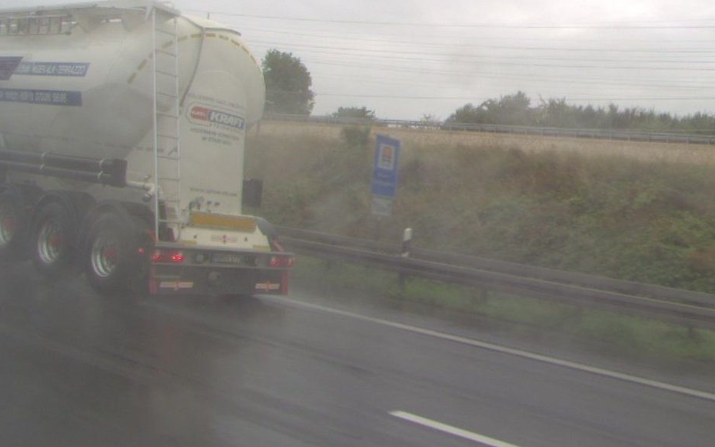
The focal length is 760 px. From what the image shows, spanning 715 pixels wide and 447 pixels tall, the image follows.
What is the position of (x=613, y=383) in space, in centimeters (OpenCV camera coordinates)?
(278, 168, 791)

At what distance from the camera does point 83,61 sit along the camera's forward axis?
11.2 metres

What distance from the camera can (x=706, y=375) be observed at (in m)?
10.5

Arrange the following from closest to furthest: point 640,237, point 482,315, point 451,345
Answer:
point 451,345 → point 482,315 → point 640,237

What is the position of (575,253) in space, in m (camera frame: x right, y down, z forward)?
(4.83, 0.64, 16.28)

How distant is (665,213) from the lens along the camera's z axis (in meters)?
16.9

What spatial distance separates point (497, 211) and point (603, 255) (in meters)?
3.75

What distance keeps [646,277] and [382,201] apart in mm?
5801

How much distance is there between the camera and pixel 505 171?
21345 mm

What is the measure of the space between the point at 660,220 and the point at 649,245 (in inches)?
52.0

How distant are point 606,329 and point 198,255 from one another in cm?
638

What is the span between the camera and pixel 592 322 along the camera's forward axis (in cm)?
1225

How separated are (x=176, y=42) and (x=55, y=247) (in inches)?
120

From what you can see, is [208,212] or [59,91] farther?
[59,91]

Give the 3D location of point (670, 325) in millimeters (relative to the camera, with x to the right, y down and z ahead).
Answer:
(5880, 1869, 13483)

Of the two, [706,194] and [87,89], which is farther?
[706,194]

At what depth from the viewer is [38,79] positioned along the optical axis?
11853mm

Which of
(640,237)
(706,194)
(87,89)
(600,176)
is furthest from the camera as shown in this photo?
(600,176)

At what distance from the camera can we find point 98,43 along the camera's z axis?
11223 mm

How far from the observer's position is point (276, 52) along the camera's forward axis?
10.6 m

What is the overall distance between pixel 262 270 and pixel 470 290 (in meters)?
5.32

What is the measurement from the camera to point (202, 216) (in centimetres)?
988

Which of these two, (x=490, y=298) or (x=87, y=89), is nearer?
(x=87, y=89)
